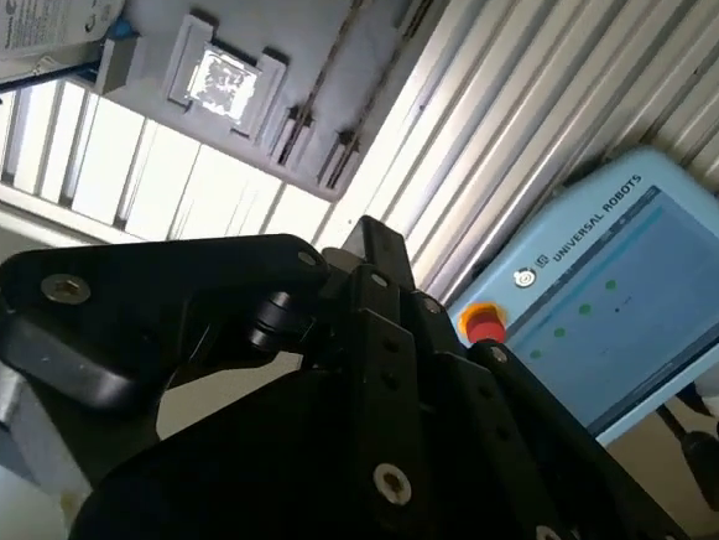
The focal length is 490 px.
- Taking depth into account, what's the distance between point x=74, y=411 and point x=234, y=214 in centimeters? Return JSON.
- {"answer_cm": 31}
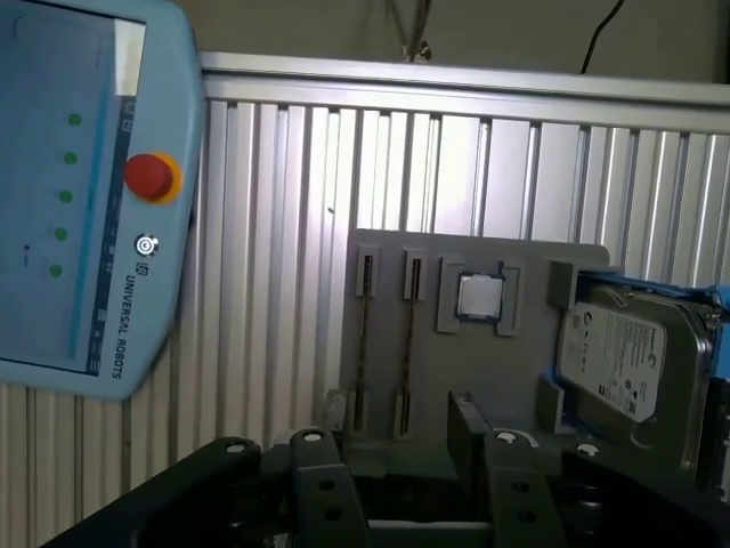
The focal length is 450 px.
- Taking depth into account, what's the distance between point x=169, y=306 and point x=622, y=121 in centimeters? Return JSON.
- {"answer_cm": 38}
